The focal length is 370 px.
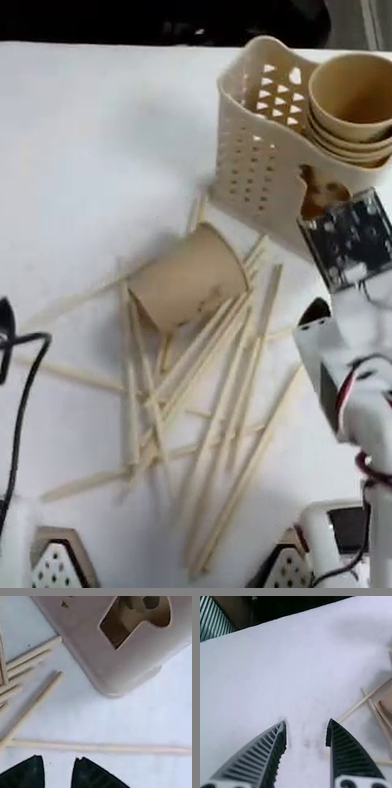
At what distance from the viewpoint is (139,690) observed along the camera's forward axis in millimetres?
331

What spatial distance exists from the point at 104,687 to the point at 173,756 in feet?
0.272

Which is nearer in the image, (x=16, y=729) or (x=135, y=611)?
(x=135, y=611)

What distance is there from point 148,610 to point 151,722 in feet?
0.406

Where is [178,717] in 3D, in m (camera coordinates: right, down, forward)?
(0.072, 0.023, 0.333)

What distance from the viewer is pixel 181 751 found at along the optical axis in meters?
0.322

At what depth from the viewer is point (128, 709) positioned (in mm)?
322

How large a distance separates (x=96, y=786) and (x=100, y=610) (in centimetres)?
16.5

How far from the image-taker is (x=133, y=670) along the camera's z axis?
0.906 feet

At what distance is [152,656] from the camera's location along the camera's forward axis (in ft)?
0.822

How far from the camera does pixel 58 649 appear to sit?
0.321 metres

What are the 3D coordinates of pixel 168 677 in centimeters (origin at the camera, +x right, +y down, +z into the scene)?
(6.5, -1.3, 34.3)

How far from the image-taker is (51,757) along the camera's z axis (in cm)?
28.8

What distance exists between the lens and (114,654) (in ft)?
0.899

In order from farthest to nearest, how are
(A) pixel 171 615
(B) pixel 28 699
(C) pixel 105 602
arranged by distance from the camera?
(B) pixel 28 699 → (C) pixel 105 602 → (A) pixel 171 615

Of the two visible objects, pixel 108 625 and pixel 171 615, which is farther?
pixel 108 625

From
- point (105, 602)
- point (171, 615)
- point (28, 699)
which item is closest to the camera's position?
point (171, 615)

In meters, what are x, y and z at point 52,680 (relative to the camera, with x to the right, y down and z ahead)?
(-0.037, -0.010, 0.310)

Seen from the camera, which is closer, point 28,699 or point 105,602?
point 105,602

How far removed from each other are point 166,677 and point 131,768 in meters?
0.091

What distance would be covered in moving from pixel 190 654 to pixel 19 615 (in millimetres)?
161

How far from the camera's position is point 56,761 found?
11.35 inches

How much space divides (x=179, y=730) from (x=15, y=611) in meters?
0.175
